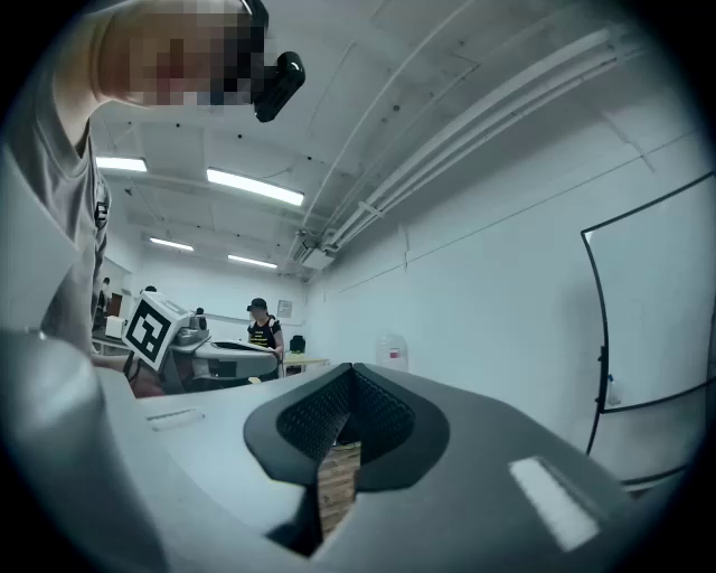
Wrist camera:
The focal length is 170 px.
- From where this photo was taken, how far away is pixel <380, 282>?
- approximately 236.7cm
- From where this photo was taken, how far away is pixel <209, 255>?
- approximately 407.2cm
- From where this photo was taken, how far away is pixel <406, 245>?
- approximately 204.2cm
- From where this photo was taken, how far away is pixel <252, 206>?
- approximately 262.3cm
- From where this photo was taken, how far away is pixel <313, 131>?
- approximately 166.7cm
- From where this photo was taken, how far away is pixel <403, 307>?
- approximately 191.0cm
